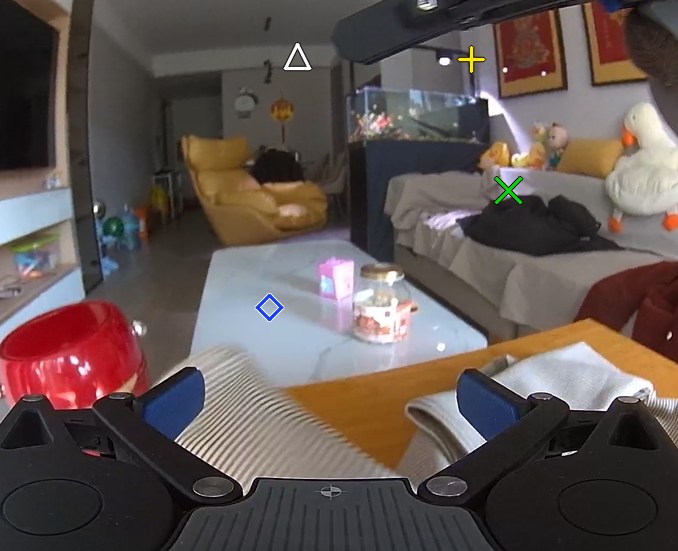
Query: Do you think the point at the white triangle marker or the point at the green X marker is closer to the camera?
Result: Looks like the point at the green X marker.
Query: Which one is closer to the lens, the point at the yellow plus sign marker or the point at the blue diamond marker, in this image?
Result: The point at the blue diamond marker, by the look of it.
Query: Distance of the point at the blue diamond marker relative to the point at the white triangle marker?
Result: I'd say 17.5 feet.
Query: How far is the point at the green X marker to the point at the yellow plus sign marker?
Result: Estimated: 4.1 feet.
